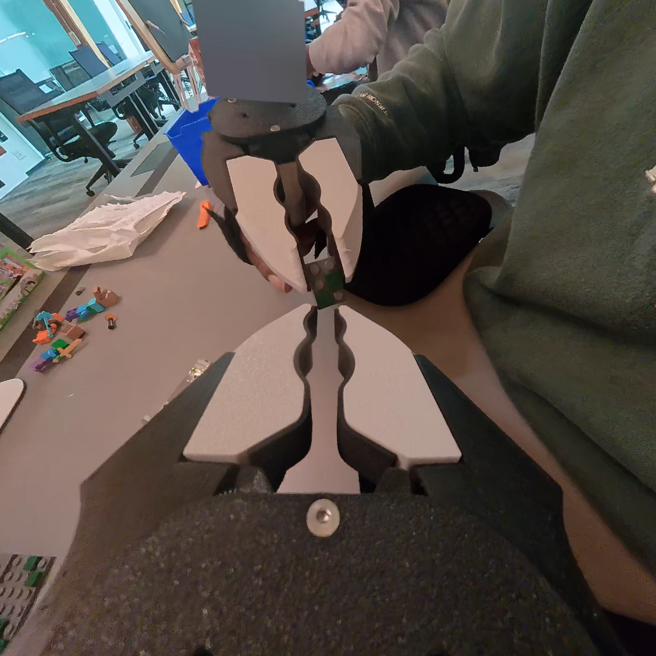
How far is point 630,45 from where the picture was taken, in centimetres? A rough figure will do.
Point 630,45 sits about 13 centimetres away.
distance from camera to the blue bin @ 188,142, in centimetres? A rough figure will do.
51 centimetres or so.
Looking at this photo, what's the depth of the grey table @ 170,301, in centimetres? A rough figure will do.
36 centimetres from the camera.
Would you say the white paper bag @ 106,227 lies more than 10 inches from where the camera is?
yes
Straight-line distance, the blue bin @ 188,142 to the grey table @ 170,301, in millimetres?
That's roughly 345 millimetres.
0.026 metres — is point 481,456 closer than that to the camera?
no
